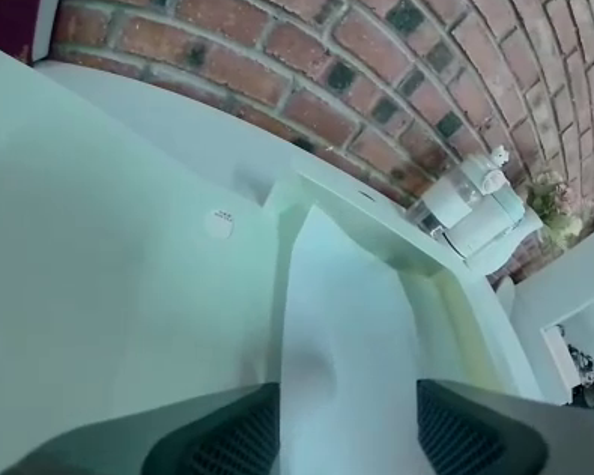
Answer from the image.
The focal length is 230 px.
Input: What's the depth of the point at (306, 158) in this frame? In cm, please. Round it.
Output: 33 centimeters
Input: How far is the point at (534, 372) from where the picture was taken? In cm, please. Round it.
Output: 50 centimeters
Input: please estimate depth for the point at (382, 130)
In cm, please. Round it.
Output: 33 centimeters
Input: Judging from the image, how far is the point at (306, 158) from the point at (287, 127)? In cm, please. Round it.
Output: 5 centimeters
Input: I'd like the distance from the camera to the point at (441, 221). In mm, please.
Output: 323 millimeters
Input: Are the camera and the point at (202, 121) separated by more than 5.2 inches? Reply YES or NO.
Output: YES
